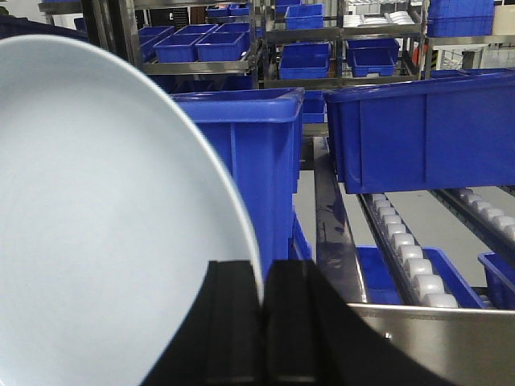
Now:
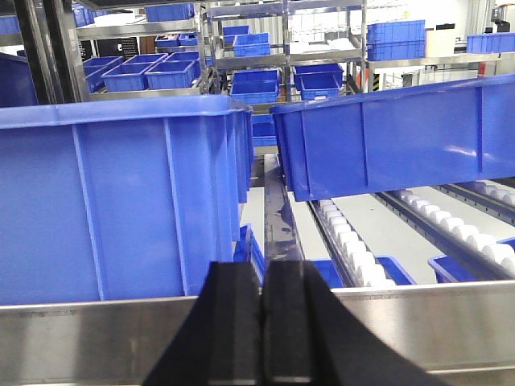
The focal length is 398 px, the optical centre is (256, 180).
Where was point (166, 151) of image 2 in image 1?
[231, 157]
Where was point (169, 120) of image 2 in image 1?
[235, 125]
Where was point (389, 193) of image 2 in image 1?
[447, 190]
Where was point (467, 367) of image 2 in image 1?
out of view
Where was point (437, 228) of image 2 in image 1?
[500, 236]
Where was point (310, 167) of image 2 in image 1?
[364, 159]
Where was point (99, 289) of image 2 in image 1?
hidden
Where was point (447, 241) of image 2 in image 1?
[511, 252]
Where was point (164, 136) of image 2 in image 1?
[229, 139]
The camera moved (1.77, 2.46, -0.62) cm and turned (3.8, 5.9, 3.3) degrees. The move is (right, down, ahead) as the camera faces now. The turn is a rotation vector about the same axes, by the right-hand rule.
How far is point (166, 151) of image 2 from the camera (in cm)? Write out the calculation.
Match in image 1: (231, 157)
Lens distortion: small
Without the rotation = (231, 157) rotated by (-3.8, -5.9, -3.3) degrees = (189, 186)
Disparity in y = 186 - 151 = 35 px
Pixels from centre = 186 - 180 = 6 px
Depth = (focal length * move down - pixels from centre * move ahead) / disparity = (398 * 2.46 - 6 * (-0.62)) / 35 = (979.08 - (-3.72)) / 35 = 982.8 / 35 = 28.1 cm
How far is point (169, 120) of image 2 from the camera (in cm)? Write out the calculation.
Match in image 1: (235, 125)
Lens distortion: small
Without the rotation = (235, 125) rotated by (-3.8, -5.9, -3.3) degrees = (191, 154)
Disparity in y = 154 - 120 = 34 px
Pixels from centre = 154 - 180 = -26 px
Depth = (focal length * move down - pixels from centre * move ahead) / disparity = (398 * 2.46 - (-26) * (-0.62)) / 34 = (979.08 - 16.12) / 34 = 962.96 / 34 = 28.3 cm
